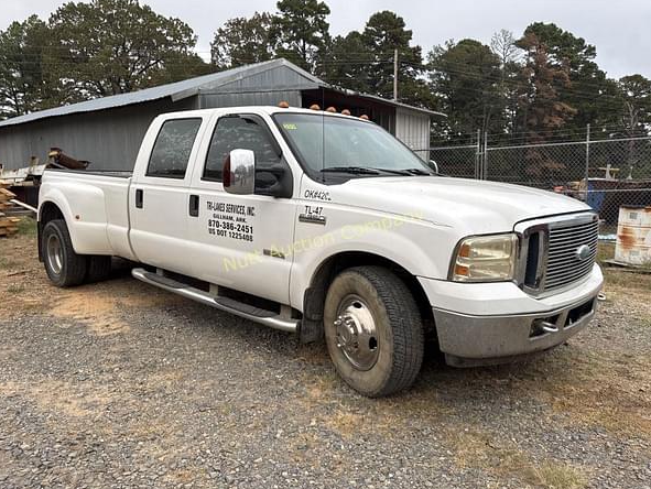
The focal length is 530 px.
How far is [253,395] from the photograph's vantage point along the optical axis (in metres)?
3.46

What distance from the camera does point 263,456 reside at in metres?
2.78

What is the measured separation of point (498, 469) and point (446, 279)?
0.99m

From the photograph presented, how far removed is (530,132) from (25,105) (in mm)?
48662

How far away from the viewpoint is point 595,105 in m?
50.0

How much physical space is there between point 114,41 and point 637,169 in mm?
44016

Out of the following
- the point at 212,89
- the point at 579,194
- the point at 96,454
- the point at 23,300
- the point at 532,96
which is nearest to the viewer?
the point at 96,454

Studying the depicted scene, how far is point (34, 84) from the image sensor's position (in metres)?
55.5

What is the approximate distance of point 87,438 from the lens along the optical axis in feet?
9.63

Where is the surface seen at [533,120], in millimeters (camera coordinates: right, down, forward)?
(17993, -10716, 45761)

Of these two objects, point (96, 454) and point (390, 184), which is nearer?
point (96, 454)

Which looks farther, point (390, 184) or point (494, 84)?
point (494, 84)

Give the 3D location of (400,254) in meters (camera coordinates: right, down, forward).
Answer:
(0.43, 0.06, 3.06)

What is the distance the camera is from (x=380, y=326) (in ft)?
10.4

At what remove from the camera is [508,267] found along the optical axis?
9.48ft

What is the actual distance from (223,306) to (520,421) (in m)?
2.24

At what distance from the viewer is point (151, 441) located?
9.58 feet

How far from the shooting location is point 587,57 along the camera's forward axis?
56572mm

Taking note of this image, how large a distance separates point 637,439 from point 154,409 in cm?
279

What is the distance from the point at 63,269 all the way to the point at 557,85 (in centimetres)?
4920

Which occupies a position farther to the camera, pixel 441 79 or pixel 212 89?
pixel 441 79

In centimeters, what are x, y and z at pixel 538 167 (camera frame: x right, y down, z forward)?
(1184, -427, 2951)

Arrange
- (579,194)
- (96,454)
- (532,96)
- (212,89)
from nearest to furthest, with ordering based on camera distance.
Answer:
(96,454)
(579,194)
(212,89)
(532,96)
